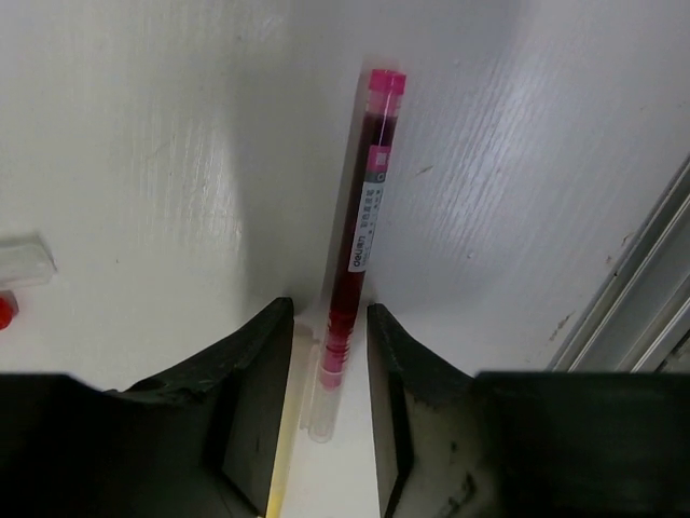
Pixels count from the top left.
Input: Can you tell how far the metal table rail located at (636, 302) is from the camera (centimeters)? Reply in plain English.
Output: Estimated at 15.6 centimeters.
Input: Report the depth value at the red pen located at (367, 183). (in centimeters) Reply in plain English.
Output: Its depth is about 12.2 centimeters.
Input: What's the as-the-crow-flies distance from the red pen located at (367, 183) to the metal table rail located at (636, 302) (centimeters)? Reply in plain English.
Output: About 11.4 centimeters, straight-line.
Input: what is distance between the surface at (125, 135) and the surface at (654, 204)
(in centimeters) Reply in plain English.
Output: approx 16.4 centimeters
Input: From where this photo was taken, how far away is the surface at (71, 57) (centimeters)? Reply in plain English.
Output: Somewhere near 10.9 centimeters.
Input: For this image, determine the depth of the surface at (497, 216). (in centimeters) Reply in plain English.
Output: The depth is 13.5 centimeters.
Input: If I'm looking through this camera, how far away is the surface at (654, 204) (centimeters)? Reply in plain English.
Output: Looks like 13.5 centimeters.
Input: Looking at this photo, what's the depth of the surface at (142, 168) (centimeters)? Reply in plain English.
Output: Its depth is about 12.4 centimeters.
